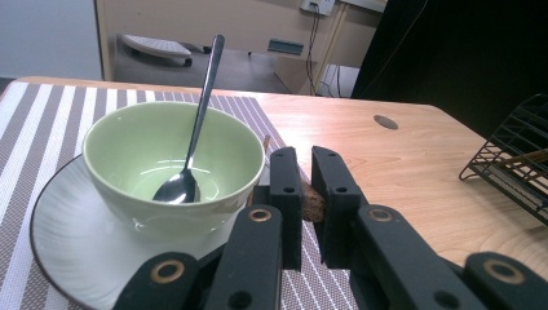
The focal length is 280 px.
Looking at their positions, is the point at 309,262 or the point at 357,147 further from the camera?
the point at 357,147

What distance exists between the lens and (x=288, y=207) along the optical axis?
0.254 ft

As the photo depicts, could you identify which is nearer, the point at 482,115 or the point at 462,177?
the point at 462,177

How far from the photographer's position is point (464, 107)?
1324 mm

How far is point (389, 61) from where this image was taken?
1.446 metres

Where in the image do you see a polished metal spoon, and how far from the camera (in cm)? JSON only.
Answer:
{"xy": [195, 137], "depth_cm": 23.5}

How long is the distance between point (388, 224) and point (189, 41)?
1497 millimetres

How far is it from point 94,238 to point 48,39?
135.9cm

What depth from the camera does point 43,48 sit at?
116.0 cm

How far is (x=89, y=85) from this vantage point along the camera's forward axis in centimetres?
35.6

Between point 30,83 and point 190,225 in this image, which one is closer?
point 190,225

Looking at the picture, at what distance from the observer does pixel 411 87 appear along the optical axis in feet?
5.293

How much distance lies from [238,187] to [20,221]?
0.512 ft

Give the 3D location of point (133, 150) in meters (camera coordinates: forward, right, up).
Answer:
(0.222, -0.112, 0.003)

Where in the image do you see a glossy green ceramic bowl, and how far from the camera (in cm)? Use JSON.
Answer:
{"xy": [172, 160], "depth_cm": 24.7}

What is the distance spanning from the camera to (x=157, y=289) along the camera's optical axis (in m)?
0.051

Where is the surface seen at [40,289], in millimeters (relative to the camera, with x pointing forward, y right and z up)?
(169, -142, -82)

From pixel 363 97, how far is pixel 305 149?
134.1 centimetres

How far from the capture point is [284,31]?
150.7 cm
